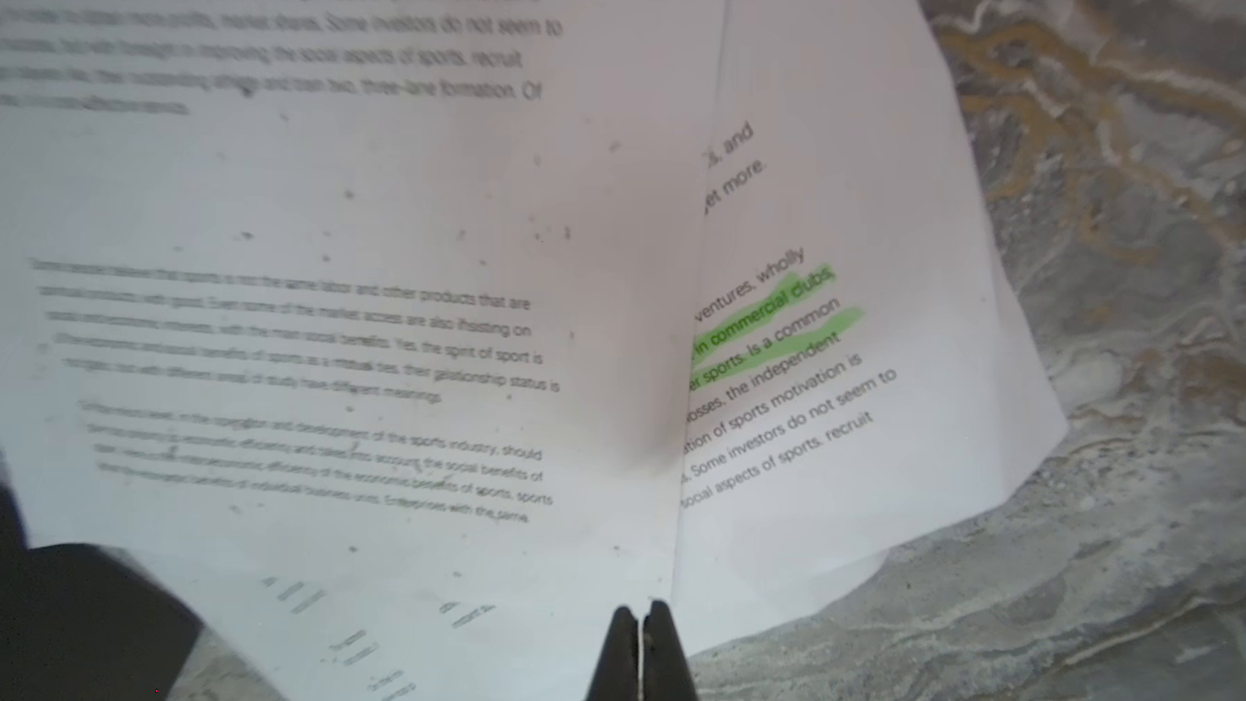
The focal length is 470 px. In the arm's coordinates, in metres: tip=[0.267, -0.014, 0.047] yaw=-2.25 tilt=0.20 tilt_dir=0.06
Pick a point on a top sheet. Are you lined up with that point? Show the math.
Top sheet: at (360, 208)
Where the gripper would land: (650, 512)
Error right in the image: about -0.070 m
Error up in the image: about 0.076 m
Image right, in the arm's axes = (cos(yaw), sin(yaw)) = (cos(-2.25), sin(-2.25)) = (-0.628, -0.778)
Image up, in the arm's axes = (-sin(yaw), cos(yaw)) = (0.778, -0.628)
Move = error right * image right + error up * image up = -0.070 * (-0.628, -0.778) + 0.076 * (0.778, -0.628) = (0.103, 0.007) m
Target = tip + move = (0.267, -0.014) + (0.103, 0.007) = (0.370, -0.007) m
Distance to move = sqrt(0.103^2 + 0.007^2) = 0.103 m
Lined up (within 0.02 m)? 0.103 >= 0.02, so no
